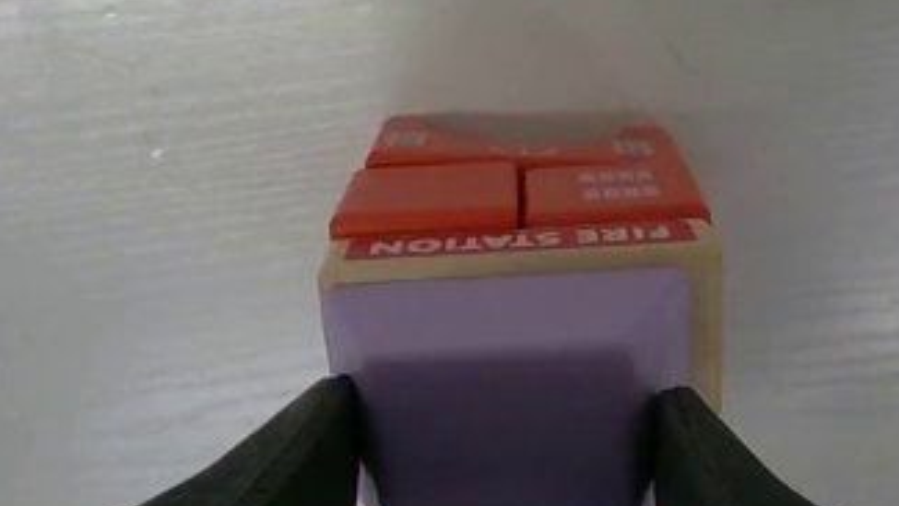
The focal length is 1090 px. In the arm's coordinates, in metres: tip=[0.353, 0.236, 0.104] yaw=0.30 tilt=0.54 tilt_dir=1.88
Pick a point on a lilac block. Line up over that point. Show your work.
Lilac block: pixel (507, 388)
Spot straight below the gripper: (504, 410)
Error right in the picture ≈ 0.001 m
Error up in the picture ≈ 0.007 m
Picture right, in the arm's axes = (cos(yaw), sin(yaw)) = (cos(0.30), sin(0.30)) = (0.955, 0.296)
Picture up, in the arm's axes = (-sin(yaw), cos(yaw)) = (-0.296, 0.955)
Move = error right × picture right + error up × picture up = 0.001 × (0.955, 0.296) + 0.007 × (-0.296, 0.955) = (-0.001, 0.007) m
New position = tip + move = (0.353, 0.236) + (-0.001, 0.007) = (0.352, 0.243) m
Length of the move = √((-0.001)² + 0.007²) = 0.007 m
Already lined up (within 0.02 m)? 0.007 < 0.02, so yes
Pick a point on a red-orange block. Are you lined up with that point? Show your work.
Red-orange block: pixel (432, 197)
Spot straight below the gripper: (504, 410)
Error right in the picture ≈ -0.013 m
Error up in the picture ≈ 0.021 m
Picture right, in the arm's axes = (cos(yaw), sin(yaw)) = (cos(0.30), sin(0.30)) = (0.955, 0.296)
Picture up, in the arm's axes = (-sin(yaw), cos(yaw)) = (-0.296, 0.955)
Move = error right × picture right + error up × picture up = -0.013 × (0.955, 0.296) + 0.021 × (-0.296, 0.955) = (-0.019, 0.016) m
New position = tip + move = (0.353, 0.236) + (-0.019, 0.016) = (0.334, 0.252) m
Length of the move = √((-0.019)² + 0.016²) = 0.025 m
Lined up (within 0.02 m)? 0.025 ≥ 0.02, so no
